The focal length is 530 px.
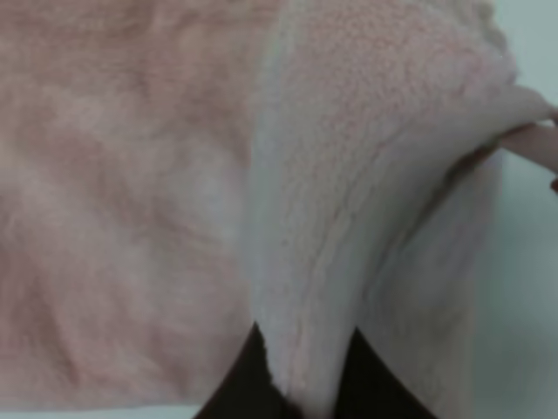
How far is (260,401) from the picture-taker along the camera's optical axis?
0.283 ft

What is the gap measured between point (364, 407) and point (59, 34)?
0.160m

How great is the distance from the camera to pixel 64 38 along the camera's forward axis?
183 mm

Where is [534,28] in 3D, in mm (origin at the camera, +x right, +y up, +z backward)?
(107, 77, -228)

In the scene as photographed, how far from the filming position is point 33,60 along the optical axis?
0.181 metres

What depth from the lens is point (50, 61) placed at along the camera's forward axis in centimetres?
18.2

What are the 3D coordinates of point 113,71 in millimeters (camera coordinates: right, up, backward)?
(-57, 48, -184)

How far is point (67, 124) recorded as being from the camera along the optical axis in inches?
7.21

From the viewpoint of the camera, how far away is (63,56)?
183mm

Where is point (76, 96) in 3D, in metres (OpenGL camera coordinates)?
(-0.070, 0.039, -0.183)

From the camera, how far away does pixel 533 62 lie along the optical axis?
0.231 metres

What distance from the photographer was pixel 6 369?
0.629ft

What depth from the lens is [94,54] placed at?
184 millimetres
